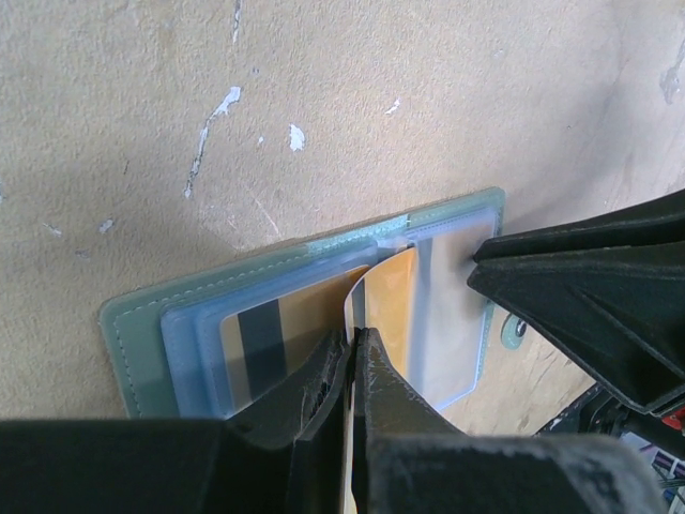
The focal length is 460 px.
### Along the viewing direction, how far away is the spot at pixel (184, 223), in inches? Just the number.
4.7

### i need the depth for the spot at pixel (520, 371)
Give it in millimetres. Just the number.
277

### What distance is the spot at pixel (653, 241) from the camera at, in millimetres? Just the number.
153

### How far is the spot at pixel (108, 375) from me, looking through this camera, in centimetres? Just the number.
12.2

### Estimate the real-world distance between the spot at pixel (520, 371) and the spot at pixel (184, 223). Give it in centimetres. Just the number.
23.2

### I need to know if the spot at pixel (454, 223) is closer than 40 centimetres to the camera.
Yes

